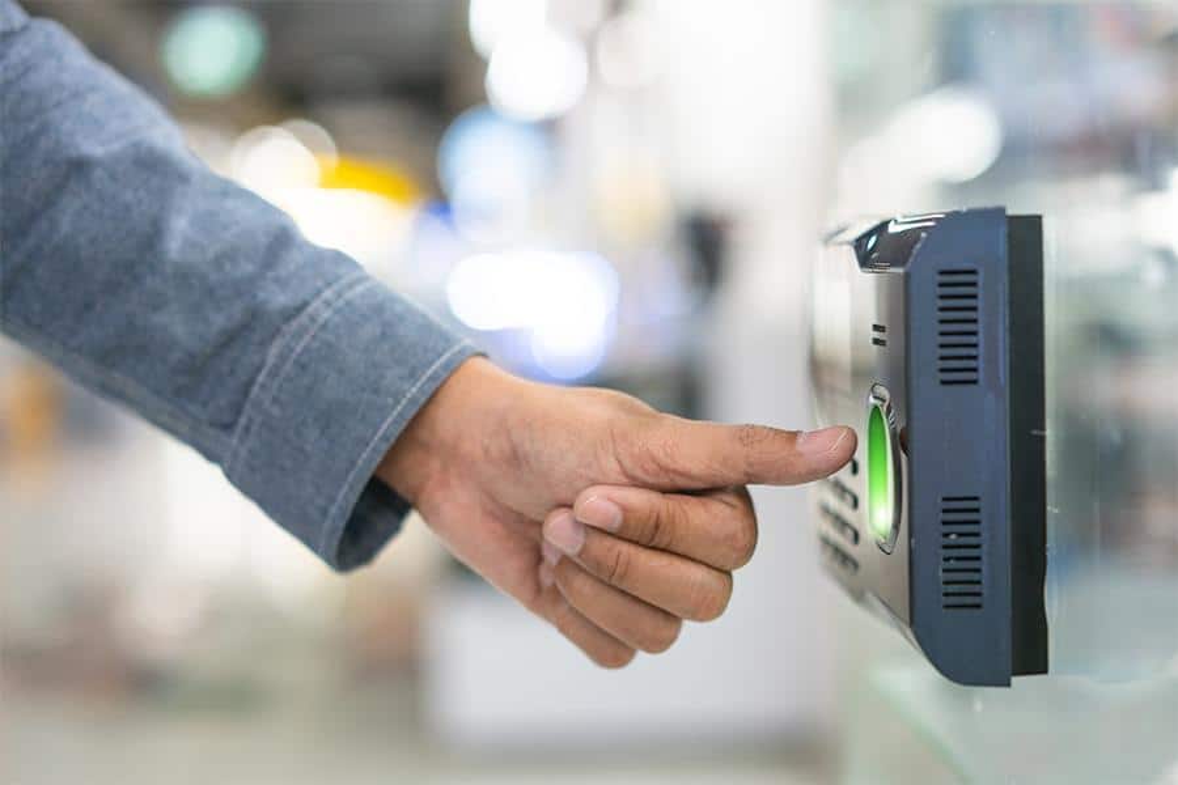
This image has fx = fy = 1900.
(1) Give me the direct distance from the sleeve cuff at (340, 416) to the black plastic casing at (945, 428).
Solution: About 22.0 centimeters
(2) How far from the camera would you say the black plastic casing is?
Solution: About 48.7 centimeters
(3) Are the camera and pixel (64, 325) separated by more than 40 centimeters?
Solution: Yes
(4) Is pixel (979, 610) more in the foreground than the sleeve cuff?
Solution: Yes
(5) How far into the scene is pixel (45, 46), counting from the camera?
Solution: About 63.1 centimeters
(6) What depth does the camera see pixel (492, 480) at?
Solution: About 64.1 centimeters
